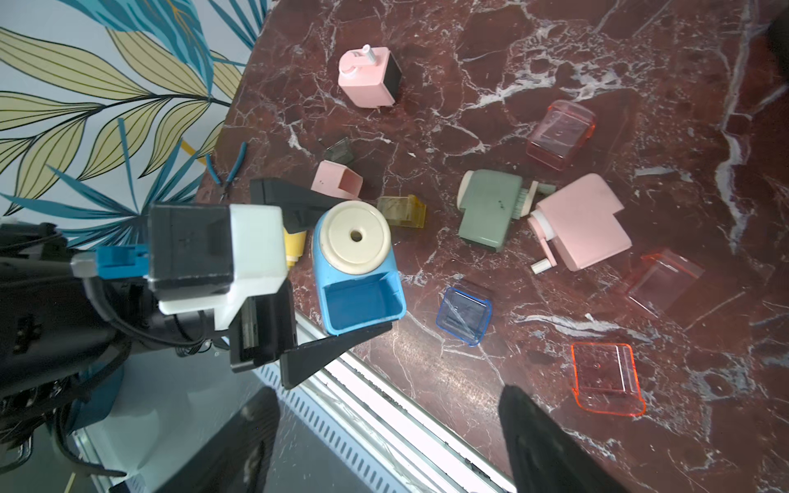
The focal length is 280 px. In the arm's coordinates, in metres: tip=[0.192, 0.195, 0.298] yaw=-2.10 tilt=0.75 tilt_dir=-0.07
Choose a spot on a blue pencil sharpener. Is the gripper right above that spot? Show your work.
Blue pencil sharpener: at (354, 268)
Where the gripper would land: (474, 328)
Offset right in the image ≈ -0.052 m
Offset up in the image ≈ 0.051 m
Image right, in the arm's axes = (cos(yaw), sin(yaw)) = (cos(-2.10), sin(-2.10)) = (-0.505, -0.863)
Image up, in the arm's axes = (-sin(yaw), cos(yaw)) = (0.863, -0.505)
Move = offset right · image right + offset up · image up = -0.052 · (-0.505, -0.863) + 0.051 · (0.863, -0.505) = (0.070, 0.019) m
Goal = tip + move = (0.192, 0.195) + (0.070, 0.019) = (0.262, 0.214) m
Length of the move = √(0.070² + 0.019²) = 0.073 m
Lined up (within 0.02 m)? 0.073 ≥ 0.02, so no
